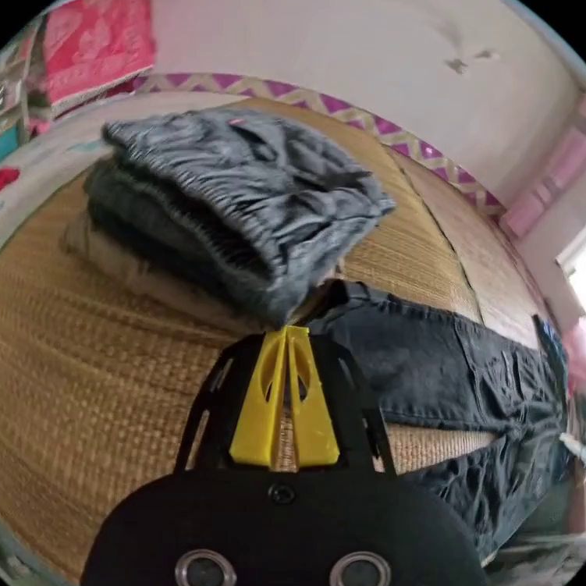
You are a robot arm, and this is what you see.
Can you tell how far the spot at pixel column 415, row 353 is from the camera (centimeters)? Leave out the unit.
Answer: 33.3
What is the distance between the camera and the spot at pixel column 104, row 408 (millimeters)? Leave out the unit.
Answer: 176
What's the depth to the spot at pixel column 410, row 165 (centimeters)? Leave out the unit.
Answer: 161.4
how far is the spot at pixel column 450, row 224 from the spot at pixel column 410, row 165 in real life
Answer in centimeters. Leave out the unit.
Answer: 100.9
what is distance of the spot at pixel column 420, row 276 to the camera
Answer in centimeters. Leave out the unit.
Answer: 52.2
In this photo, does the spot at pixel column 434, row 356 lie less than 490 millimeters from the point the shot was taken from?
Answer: Yes
